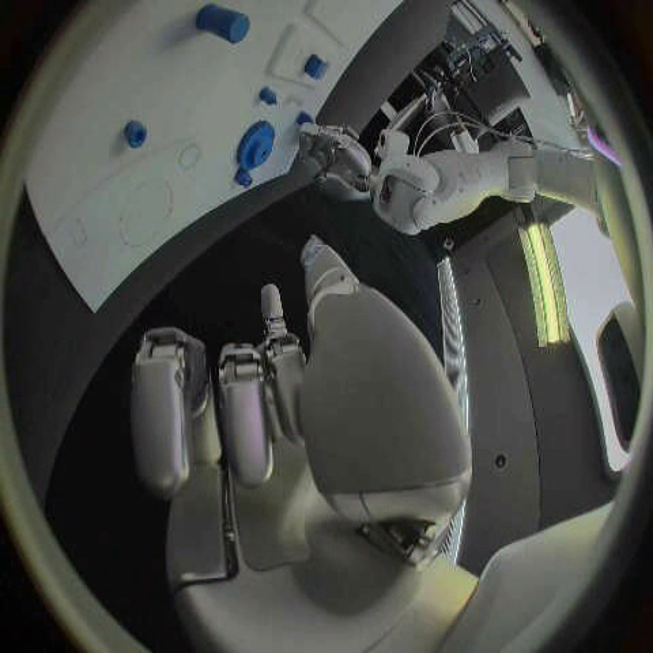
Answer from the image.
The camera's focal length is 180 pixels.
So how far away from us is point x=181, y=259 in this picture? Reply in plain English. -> Around 23.0 centimetres.
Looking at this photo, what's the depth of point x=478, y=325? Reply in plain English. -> The camera is 149.5 centimetres from point x=478, y=325.
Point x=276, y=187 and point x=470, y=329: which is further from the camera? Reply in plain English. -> Point x=470, y=329 is more distant.
